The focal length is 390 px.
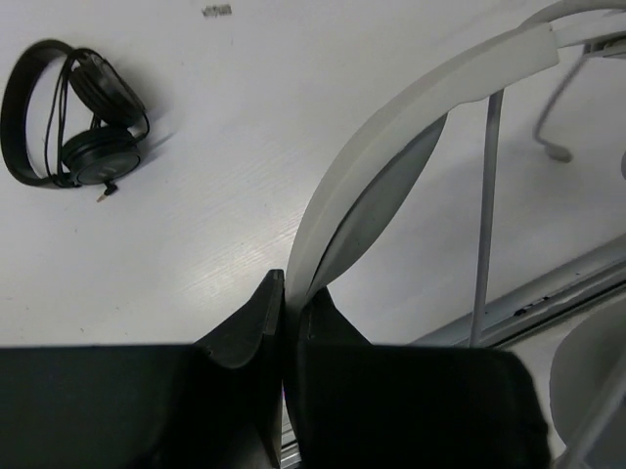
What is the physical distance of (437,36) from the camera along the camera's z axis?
35.6cm

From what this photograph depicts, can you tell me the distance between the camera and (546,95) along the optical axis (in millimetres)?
344

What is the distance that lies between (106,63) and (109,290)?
231 mm

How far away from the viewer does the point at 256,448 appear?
75 millimetres

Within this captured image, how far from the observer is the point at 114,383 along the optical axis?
1.27 inches

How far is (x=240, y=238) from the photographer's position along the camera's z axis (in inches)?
15.41

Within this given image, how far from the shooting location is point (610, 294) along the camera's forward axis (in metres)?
0.340

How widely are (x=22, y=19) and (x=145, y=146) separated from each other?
0.203 meters

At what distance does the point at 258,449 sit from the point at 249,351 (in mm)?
21

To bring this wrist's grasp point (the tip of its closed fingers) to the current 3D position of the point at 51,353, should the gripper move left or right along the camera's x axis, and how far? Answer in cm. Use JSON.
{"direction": "left", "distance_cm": 1.7}

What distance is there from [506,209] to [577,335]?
0.628ft

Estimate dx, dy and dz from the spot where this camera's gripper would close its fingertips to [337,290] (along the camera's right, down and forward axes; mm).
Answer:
(30, 35, 229)

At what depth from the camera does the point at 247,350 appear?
0.075m

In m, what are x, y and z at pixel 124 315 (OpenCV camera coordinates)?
(-0.204, 0.083, 0.413)

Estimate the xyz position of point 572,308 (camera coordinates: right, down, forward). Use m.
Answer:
(0.238, 0.064, 0.348)

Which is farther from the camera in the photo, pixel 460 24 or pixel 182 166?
pixel 182 166

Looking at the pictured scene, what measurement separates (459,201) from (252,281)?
0.706 ft

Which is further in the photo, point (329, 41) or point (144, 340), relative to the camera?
point (144, 340)

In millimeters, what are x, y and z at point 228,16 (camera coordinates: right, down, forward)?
(-86, -225, 386)

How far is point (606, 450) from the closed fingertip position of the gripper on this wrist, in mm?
138

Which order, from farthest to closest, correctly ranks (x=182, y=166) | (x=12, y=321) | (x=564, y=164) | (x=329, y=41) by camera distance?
(x=12, y=321)
(x=182, y=166)
(x=329, y=41)
(x=564, y=164)

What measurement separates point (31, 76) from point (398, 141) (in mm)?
481

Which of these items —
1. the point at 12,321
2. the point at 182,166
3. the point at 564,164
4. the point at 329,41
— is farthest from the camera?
the point at 12,321

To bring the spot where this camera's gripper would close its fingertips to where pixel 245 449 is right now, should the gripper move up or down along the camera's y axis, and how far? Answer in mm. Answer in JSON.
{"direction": "down", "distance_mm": 21}

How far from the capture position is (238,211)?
391mm

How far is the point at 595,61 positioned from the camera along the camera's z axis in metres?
0.337

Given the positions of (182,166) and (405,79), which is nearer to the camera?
(405,79)
